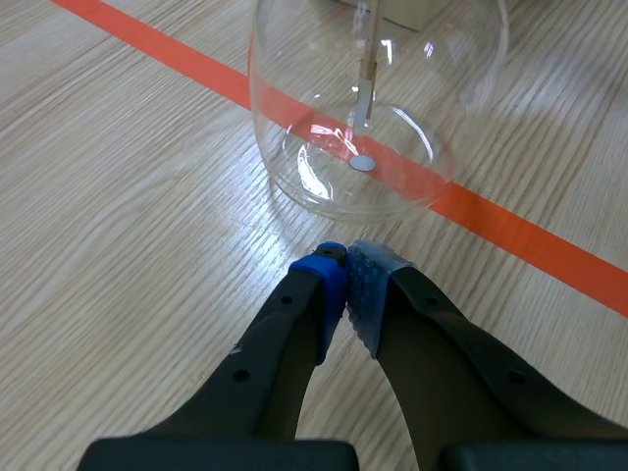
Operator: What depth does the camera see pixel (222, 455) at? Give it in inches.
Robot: Looks like 2.0 in.
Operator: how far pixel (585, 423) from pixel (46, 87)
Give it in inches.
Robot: 10.9 in
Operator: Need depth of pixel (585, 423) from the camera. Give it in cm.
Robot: Somewhere near 6.9 cm.
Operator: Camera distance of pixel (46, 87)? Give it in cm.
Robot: I'd estimate 21.7 cm.
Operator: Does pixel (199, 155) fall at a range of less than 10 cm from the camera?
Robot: no
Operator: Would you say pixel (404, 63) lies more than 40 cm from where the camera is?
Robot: no
